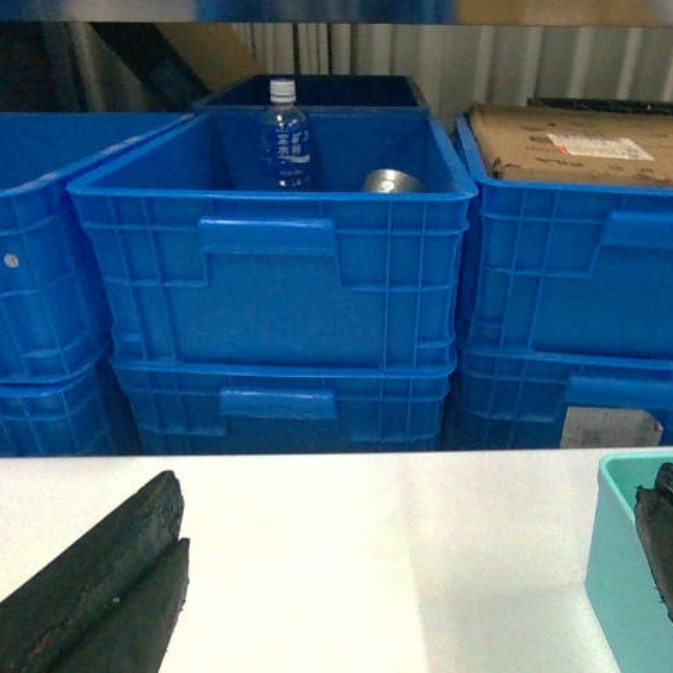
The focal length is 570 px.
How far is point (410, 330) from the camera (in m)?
0.485
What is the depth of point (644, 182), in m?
0.480
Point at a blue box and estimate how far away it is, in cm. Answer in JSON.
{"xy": [226, 269], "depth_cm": 45.6}
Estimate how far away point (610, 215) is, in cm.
45.3
